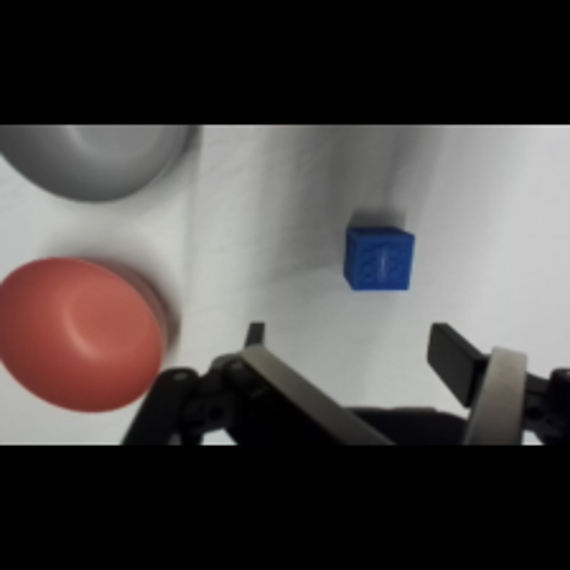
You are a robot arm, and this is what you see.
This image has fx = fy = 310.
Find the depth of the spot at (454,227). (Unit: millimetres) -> 332 millimetres
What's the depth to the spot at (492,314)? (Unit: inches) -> 14.2 inches
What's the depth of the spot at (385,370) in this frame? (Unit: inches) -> 15.1 inches
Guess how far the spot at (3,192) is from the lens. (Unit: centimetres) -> 32.6 centimetres
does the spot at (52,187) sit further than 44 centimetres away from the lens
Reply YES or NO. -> NO
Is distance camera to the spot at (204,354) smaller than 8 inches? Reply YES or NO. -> NO
